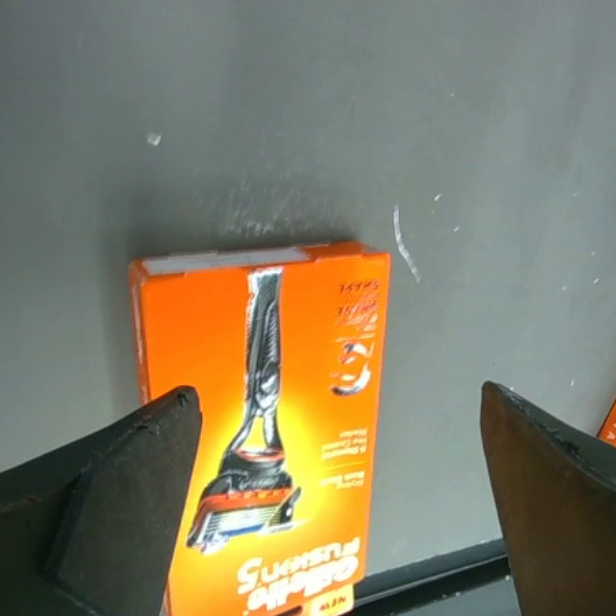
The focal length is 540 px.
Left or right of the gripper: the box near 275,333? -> For the box near 275,333, it's left.
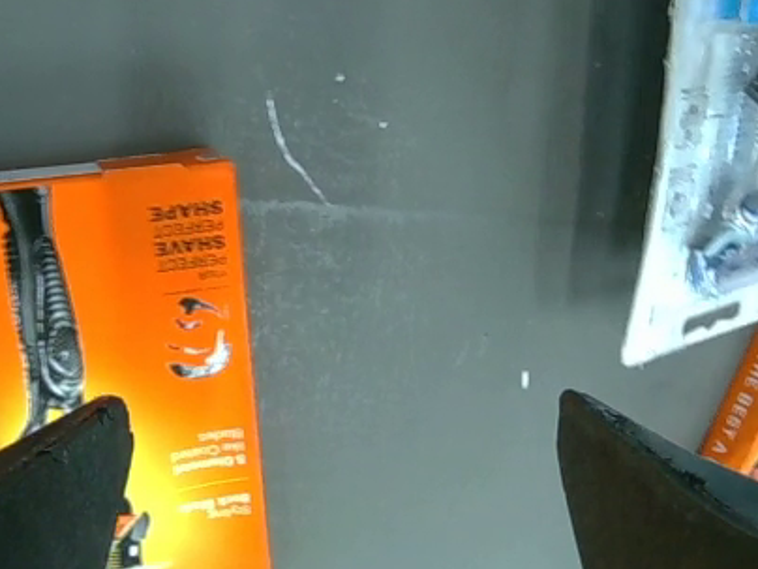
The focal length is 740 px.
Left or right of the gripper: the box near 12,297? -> For the box near 12,297, it's left.
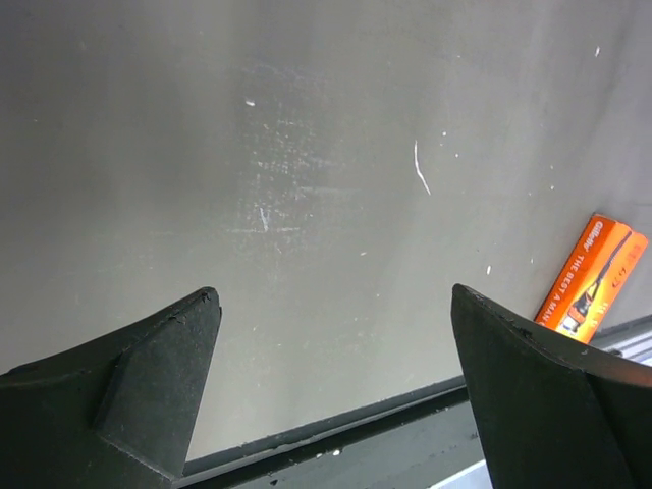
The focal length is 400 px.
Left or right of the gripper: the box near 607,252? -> For the box near 607,252, it's right.
